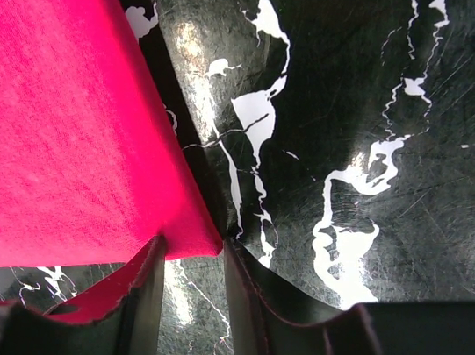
Find the left/right offset of the crimson cloth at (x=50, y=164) relative to the tips of the gripper. Give it in millimetres.
left: 59 millimeters

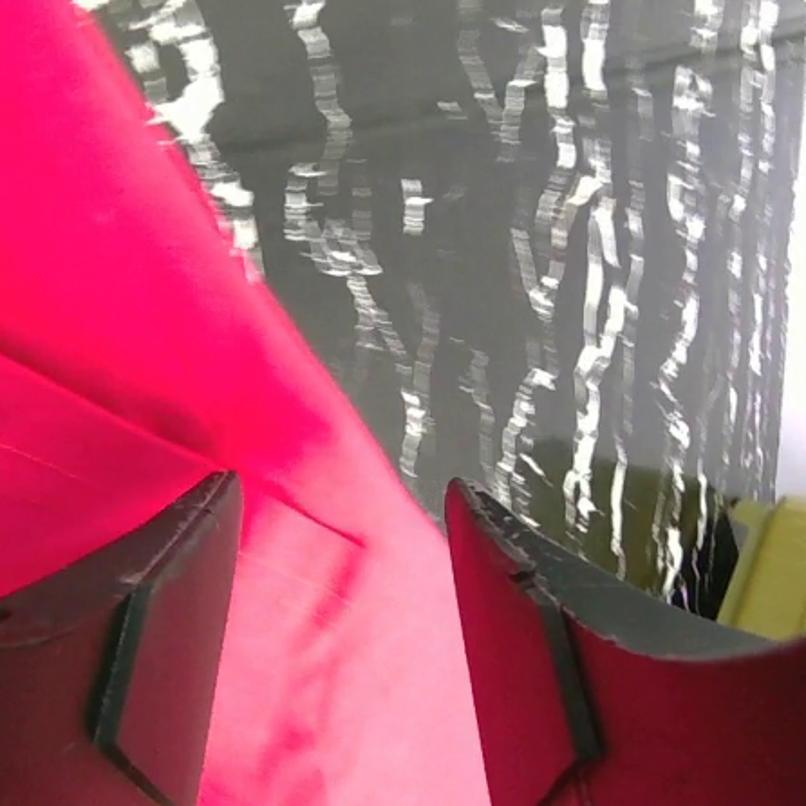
Find the left/right offset of the crimson cloth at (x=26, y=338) relative to the tips of the gripper. Give it in millimetres.
left: 54 millimeters

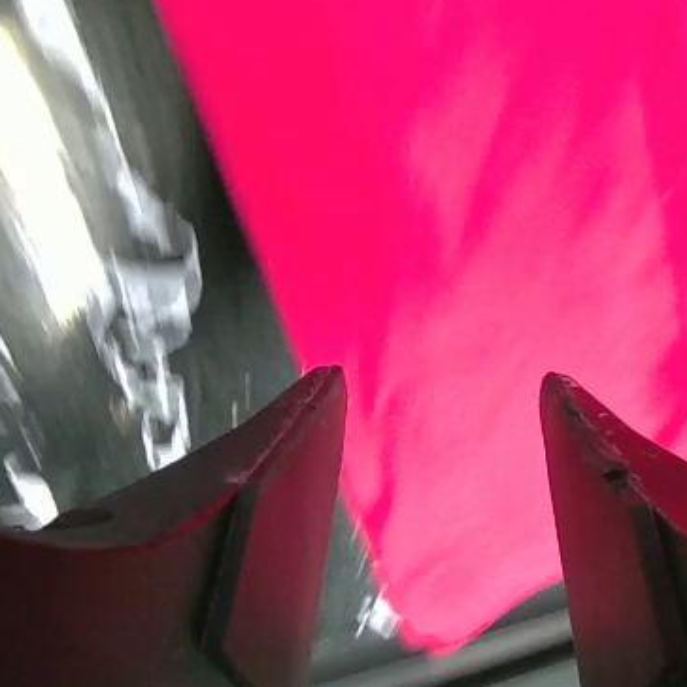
Find the left/right offset of the crimson cloth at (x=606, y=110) relative to the tips of the gripper. Give it in millimetres.
right: 41 millimeters

